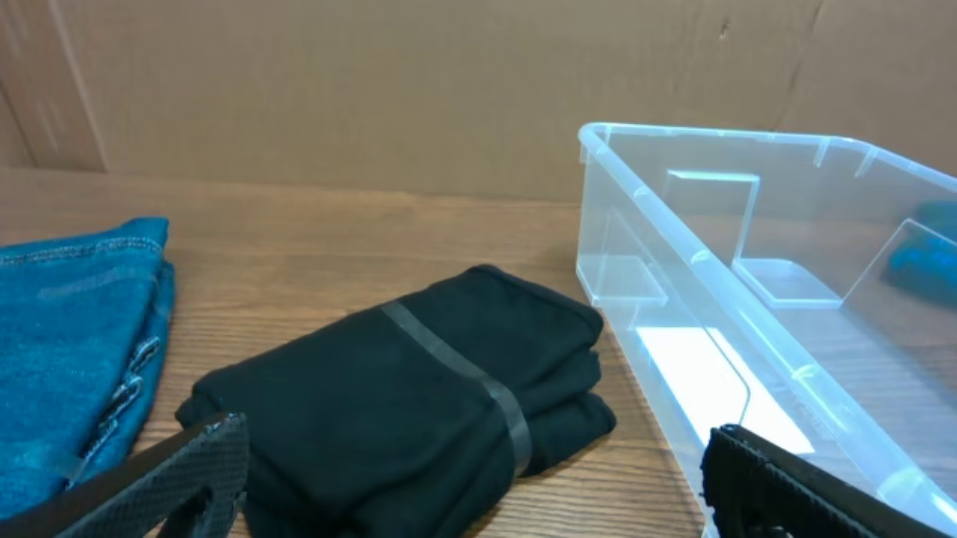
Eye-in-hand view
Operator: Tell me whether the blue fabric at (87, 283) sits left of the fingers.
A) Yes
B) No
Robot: A) Yes
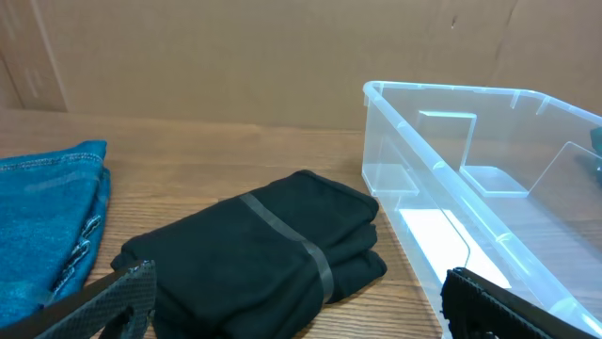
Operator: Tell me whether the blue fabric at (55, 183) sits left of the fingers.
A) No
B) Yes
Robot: B) Yes
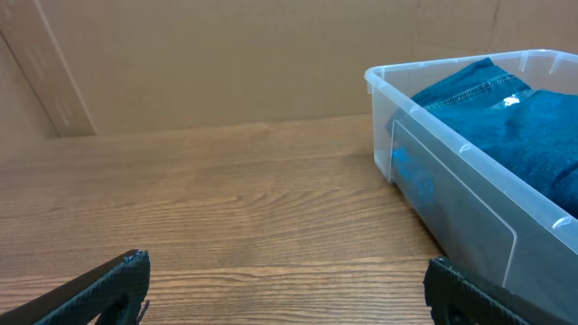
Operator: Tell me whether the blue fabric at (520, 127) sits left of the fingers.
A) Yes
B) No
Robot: B) No
